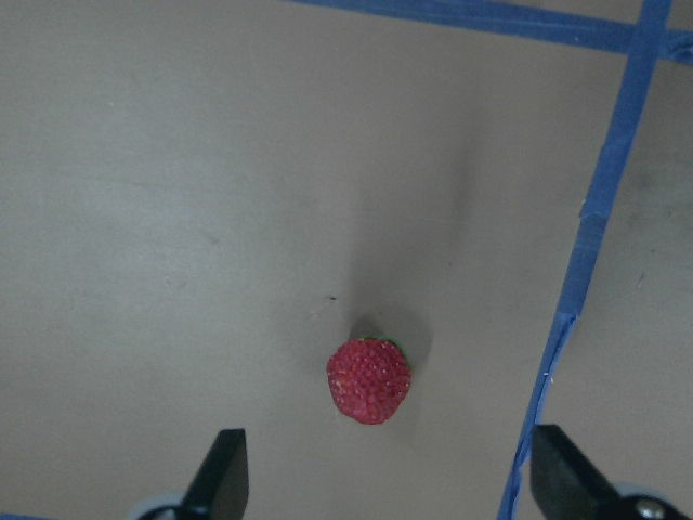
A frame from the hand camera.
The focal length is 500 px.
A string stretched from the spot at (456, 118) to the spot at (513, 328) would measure 8 cm.
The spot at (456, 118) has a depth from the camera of 18 cm.
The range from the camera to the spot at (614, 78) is 17 cm.
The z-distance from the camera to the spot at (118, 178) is 19 cm.
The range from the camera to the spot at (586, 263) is 19 cm.
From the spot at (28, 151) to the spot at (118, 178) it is 3 cm.
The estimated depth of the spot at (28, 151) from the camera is 18 cm.
